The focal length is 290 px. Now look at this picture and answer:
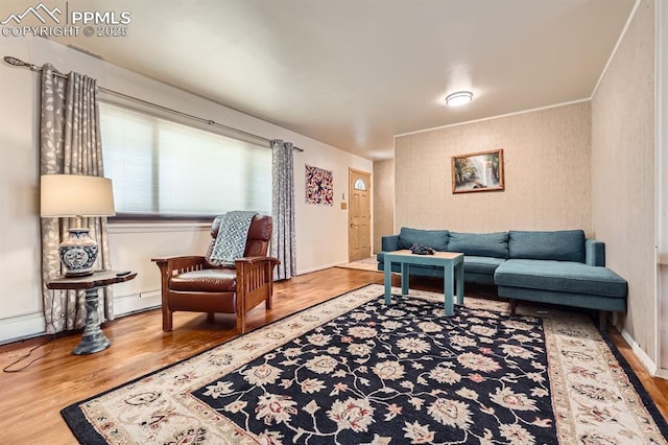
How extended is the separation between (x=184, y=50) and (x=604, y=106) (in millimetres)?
3989

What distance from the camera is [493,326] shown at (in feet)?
7.89

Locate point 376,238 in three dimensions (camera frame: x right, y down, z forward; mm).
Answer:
(1081, 414, 7379)

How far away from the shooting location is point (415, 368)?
5.67 ft

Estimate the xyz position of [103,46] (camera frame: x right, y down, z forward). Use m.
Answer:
(-1.92, -1.47, 2.41)

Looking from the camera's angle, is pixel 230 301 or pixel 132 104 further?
pixel 132 104

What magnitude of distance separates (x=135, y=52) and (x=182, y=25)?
703mm

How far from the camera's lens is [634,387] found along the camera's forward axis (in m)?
1.51

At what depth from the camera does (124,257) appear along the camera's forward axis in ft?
9.19

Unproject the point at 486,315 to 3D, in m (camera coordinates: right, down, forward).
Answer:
(1.41, 0.86, 2.67)

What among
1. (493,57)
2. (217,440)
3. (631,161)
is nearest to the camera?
(217,440)

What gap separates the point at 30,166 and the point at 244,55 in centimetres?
192

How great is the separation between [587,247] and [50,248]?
5.02 meters

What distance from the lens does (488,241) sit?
379 cm

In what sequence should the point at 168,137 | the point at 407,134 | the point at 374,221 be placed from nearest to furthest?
the point at 168,137 → the point at 407,134 → the point at 374,221

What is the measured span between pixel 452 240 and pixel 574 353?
2.25 meters

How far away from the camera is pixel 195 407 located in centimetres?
137

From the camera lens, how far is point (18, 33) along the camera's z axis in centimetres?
221

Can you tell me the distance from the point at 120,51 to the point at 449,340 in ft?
11.8

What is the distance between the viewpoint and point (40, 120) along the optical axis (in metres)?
2.32

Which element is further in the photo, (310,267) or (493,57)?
(310,267)

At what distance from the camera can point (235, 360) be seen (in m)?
1.83

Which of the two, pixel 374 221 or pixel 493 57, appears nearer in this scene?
pixel 493 57
